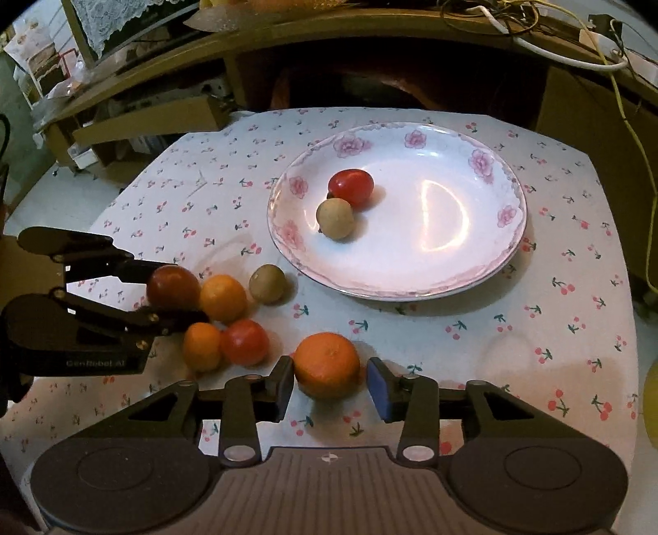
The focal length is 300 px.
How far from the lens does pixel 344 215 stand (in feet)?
0.667

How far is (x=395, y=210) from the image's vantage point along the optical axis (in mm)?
224

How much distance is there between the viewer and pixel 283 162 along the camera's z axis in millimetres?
300

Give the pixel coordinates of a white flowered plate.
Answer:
(472, 263)

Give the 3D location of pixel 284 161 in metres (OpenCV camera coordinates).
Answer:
(-0.049, -0.136, 0.301)

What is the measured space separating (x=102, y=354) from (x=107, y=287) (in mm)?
175

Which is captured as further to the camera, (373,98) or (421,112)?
(373,98)

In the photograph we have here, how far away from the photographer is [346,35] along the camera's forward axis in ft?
0.830

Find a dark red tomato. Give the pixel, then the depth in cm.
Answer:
(172, 287), 19.1 cm

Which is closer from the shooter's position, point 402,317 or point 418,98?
point 402,317

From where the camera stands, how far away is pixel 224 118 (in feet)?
1.258

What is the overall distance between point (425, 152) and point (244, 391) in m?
0.246

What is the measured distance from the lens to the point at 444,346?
0.169m

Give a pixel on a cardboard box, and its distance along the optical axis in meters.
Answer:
(144,123), 0.436 meters

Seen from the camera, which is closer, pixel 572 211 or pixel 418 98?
pixel 572 211

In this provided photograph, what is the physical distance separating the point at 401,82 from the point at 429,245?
0.258 meters

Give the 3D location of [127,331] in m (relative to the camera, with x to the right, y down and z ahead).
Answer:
(-0.116, 0.023, 0.145)

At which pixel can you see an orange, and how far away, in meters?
[326, 364], 0.134 meters

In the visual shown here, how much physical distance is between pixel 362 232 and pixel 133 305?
0.208m

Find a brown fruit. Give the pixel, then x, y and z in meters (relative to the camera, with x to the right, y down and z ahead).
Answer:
[335, 217], at (0.003, -0.049, 0.203)

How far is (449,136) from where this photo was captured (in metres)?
0.227

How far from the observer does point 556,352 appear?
0.485 ft
